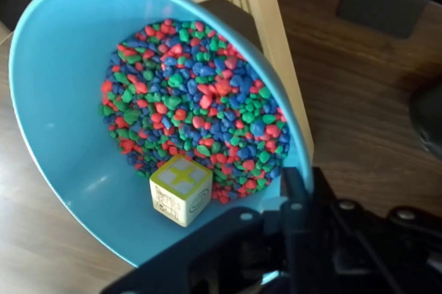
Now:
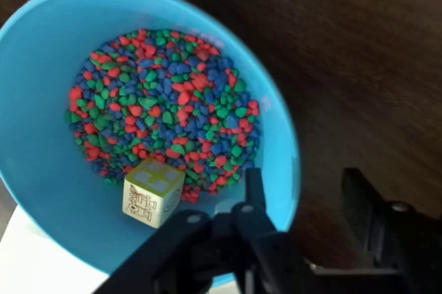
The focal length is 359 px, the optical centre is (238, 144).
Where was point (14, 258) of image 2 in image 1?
out of view
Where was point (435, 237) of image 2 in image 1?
on the gripper
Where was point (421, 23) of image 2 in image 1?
[356, 178]
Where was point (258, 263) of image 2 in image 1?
on the gripper
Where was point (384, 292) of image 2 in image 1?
on the gripper
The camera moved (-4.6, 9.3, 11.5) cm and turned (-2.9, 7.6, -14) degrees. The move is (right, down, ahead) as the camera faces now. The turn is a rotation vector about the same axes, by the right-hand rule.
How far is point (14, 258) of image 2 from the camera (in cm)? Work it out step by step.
In image 1: out of view, so can't triangulate
Estimated depth ≈ 34.1 cm
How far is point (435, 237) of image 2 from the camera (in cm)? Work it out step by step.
In image 1: it moves with the camera, so can't triangulate
Estimated depth ≈ 10.3 cm
